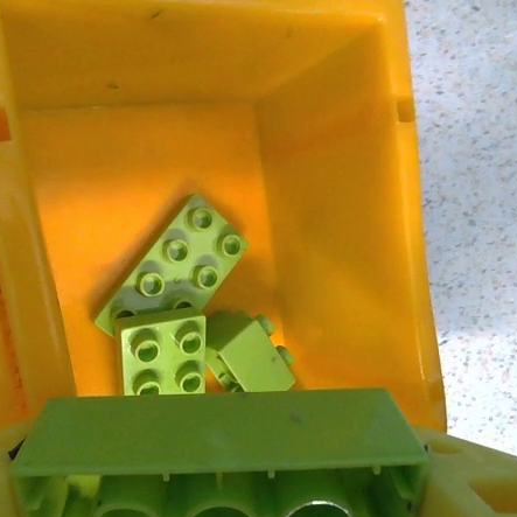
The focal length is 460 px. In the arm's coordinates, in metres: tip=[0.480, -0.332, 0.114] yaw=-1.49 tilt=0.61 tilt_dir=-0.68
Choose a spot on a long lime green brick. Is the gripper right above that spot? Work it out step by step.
Long lime green brick: pixel (215, 434)
Going straight down, the gripper lands at: (220, 446)
Error right in the image ≈ -0.009 m
Error up in the image ≈ 0.010 m
Image right, in the arm's axes = (cos(yaw), sin(yaw)) = (cos(-1.49), sin(-1.49)) = (0.081, -0.997)
Image up, in the arm's axes = (-sin(yaw), cos(yaw)) = (0.997, 0.081)
Move = error right × image right + error up × image up = -0.009 × (0.081, -0.997) + 0.010 × (0.997, 0.081) = (0.009, 0.010) m
Goal = tip + move = (0.480, -0.332) + (0.009, 0.010) = (0.489, -0.322) m
Distance to move = √(0.009² + 0.010²) = 0.013 m
Lined up (within 0.02 m)? 0.013 < 0.02, so yes
